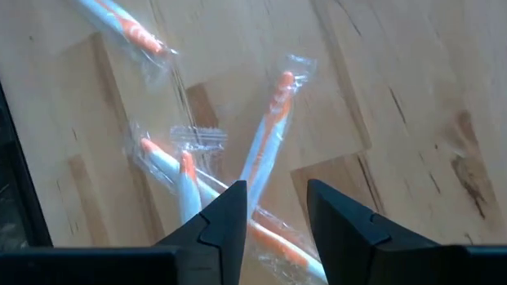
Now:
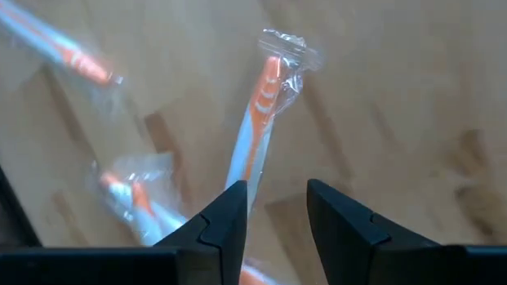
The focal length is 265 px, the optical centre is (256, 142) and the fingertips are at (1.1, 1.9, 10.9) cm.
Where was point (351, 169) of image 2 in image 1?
[370, 142]
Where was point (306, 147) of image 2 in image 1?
[333, 121]
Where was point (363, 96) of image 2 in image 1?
[383, 79]
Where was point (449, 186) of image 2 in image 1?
[446, 156]
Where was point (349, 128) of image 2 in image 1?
[370, 105]
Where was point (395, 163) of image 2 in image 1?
[405, 136]
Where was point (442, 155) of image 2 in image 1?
[441, 130]
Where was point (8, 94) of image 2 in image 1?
[50, 57]
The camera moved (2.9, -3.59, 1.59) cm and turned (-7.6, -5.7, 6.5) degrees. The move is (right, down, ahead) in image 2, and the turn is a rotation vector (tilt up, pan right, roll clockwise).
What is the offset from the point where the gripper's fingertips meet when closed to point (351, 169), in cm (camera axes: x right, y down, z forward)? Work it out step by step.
Match in image 1: (370, 142)
Lens distortion: small
Corrected for the turn = (370, 142) rotated by (7.6, 5.7, -6.5) degrees = (402, 90)
Disparity in y = 90 - 169 = -79 px
Pixels from centre = 90 - 142 = -52 px
Depth = (focal length × move down - pixels from centre × move ahead) / disparity = (265 × (-3.59) - (-52) × 1.59) / (-79) = (-951.35 - (-82.68)) / (-79) = -868.67 / (-79) = 11.0 cm
Right of the camera = (x - centre x) × depth / focal length = (351 - 256) × 11.0 / 265 = 3.9 cm
Down from the camera = (y - centre y) × depth / focal length = (169 - 142) × 11.0 / 265 = 1.1 cm
From the fingertips = (right, down, depth) - fingertips = (3.9, 1.1, 11.0) - (1.1, 1.9, 10.9) = (2.8, -0.8, 0.1) cm
Between the fingers? maybe
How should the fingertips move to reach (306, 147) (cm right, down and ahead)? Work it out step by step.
Match in image 1: (333, 121)
Lens distortion: small
Corrected for the turn = (333, 121) rotated by (7.6, 5.7, -6.5) degrees = (359, 73)
Disparity in y = 73 - 147 = -74 px
Pixels from centre = 73 - 142 = -69 px
Depth = (focal length × move down - pixels from centre × move ahead) / disparity = (265 × (-3.59) - (-69) × 1.59) / (-74) = (-951.35 - (-109.71)) / (-74) = -841.64 / (-74) = 11.4 cm
Right of the camera = (x - centre x) × depth / focal length = (306 - 256) × 11.4 / 265 = 2.2 cm
Down from the camera = (y - centre y) × depth / focal length = (147 - 142) × 11.4 / 265 = 0.2 cm
From the fingertips = (right, down, depth) - fingertips = (2.2, 0.2, 11.4) - (1.1, 1.9, 10.9) = (1.1, -1.7, 0.5) cm
Between the fingers? maybe
